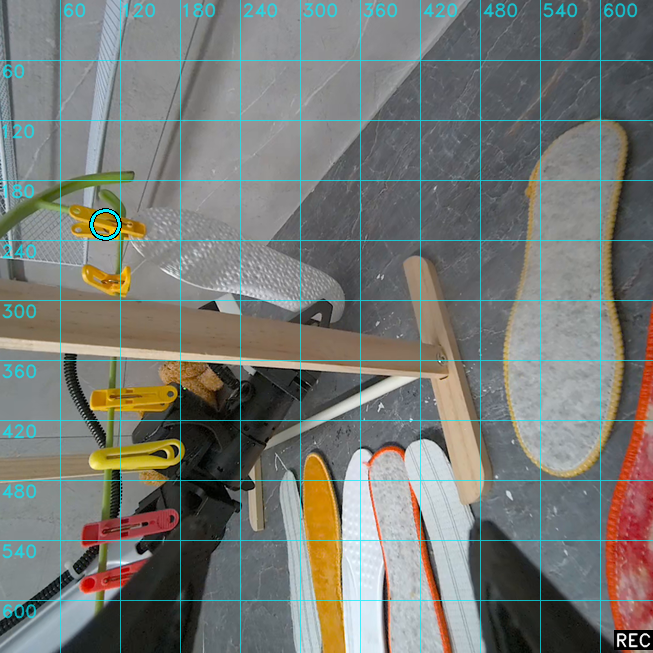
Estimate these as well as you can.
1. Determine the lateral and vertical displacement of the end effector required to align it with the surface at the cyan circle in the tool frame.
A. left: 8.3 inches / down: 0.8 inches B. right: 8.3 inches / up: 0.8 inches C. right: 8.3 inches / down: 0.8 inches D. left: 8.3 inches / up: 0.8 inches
D.
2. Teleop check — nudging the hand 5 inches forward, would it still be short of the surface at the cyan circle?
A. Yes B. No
A.
